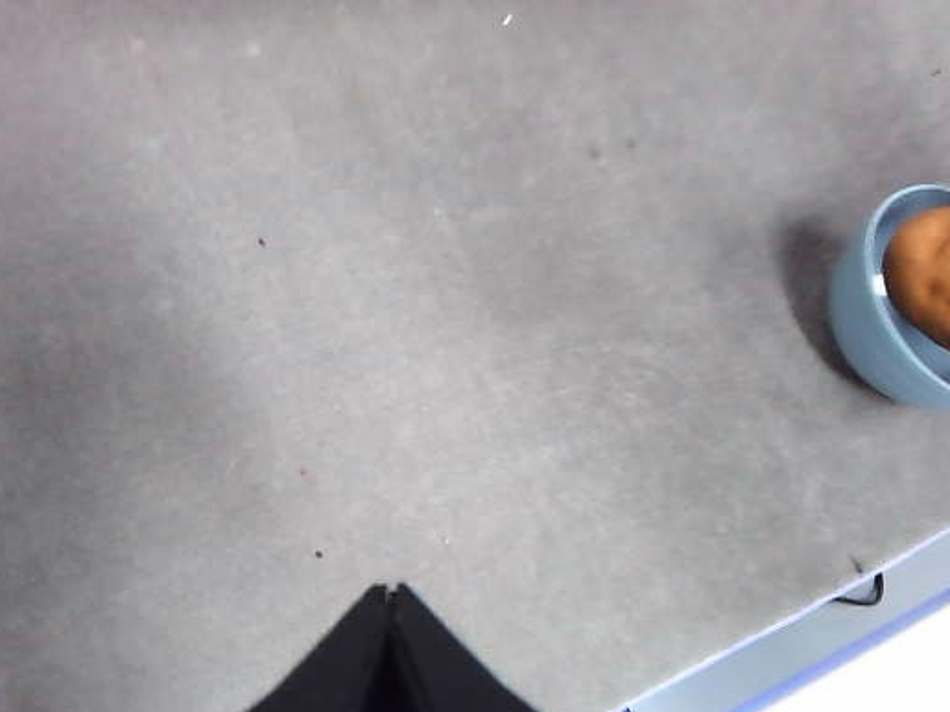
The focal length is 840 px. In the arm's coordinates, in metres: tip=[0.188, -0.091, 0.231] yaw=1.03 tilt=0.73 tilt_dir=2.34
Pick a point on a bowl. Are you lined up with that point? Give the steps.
Bowl: at (888, 351)
Spot straight below the gripper: (263, 708)
Offset right in the image ~ 0.289 m
Offset up in the image ~ 0.164 m
Image right, in the arm's axes = (cos(yaw), sin(yaw)) = (cos(1.03), sin(1.03)) = (0.515, 0.857)
Image up, in the arm's axes = (-sin(yaw), cos(yaw)) = (-0.857, 0.515)
Move = offset right * image right + offset up * image up = 0.289 * (0.515, 0.857) + 0.164 * (-0.857, 0.515) = (0.008, 0.332) m
Goal = tip + move = (0.188, -0.091) + (0.008, 0.332) = (0.196, 0.241) m
Length of the move = sqrt(0.008**2 + 0.332**2) = 0.332 m
Lined up (within 0.02 m)? 0.332 >= 0.02, so no
